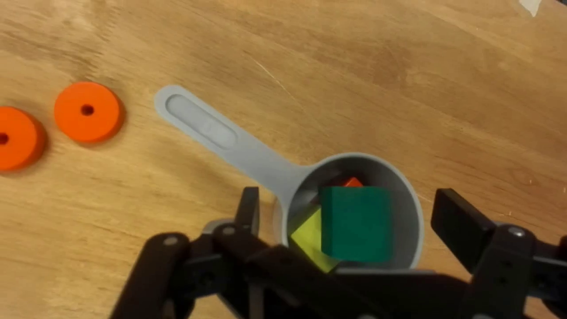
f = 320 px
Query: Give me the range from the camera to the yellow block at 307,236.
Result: roughly 0.216 m
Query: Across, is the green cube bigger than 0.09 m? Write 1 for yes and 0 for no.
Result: 0
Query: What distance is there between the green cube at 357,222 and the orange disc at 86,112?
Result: roughly 0.178 m
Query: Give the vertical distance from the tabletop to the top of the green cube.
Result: roughly 0.049 m
